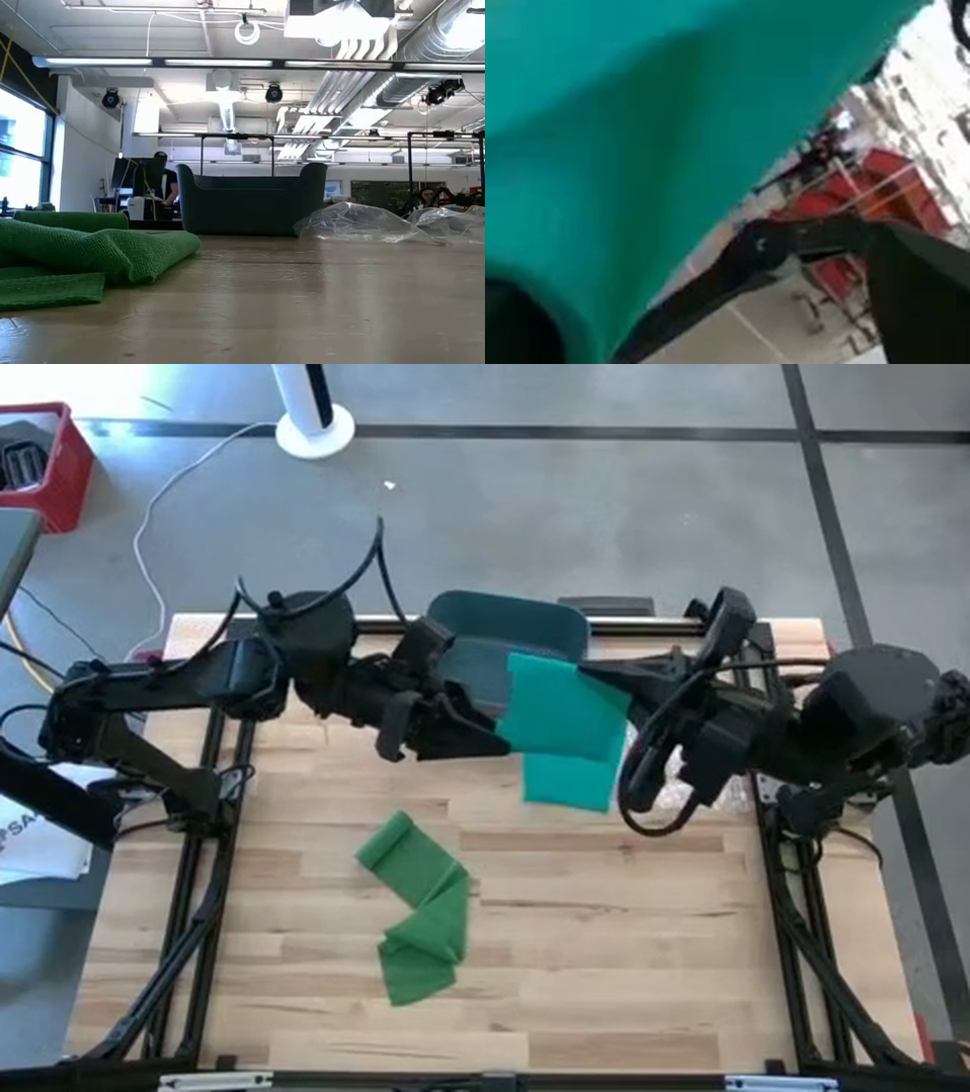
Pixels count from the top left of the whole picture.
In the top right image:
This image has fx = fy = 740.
<question>What is the distance between the camera and pixel (930, 296)?
[A] 13 millimeters [B] 24 millimeters [C] 90 millimeters [D] 47 millimeters</question>
<answer>[C] 90 millimeters</answer>
<question>What's the distance to pixel (948, 305) from the camera position?
[A] 165 millimeters [B] 86 millimeters</question>
<answer>[B] 86 millimeters</answer>
<question>How far from pixel (948, 305) is pixel (611, 235)?
[A] 40 millimeters [B] 20 millimeters [C] 82 millimeters</question>
<answer>[A] 40 millimeters</answer>
<question>Pixel (499, 253) — depth?
[A] 184 millimeters [B] 18 millimeters [C] 39 millimeters [D] 85 millimeters</question>
<answer>[D] 85 millimeters</answer>
<question>Could you estimate how far pixel (565, 135) is from the camera?
[A] 92 millimeters [B] 150 millimeters</question>
<answer>[A] 92 millimeters</answer>
<question>What's the 3D distance pixel (518, 228) to pixel (565, 135), in millimeters? No need to be exact.</question>
<answer>14 millimeters</answer>
<question>how about pixel (611, 235), is it farther than 200 millimeters from the camera
[A] No [B] Yes</question>
<answer>[A] No</answer>
<question>Depth reading at pixel (681, 101)?
[A] 97 millimeters [B] 63 millimeters [C] 232 millimeters [D] 150 millimeters</question>
<answer>[A] 97 millimeters</answer>
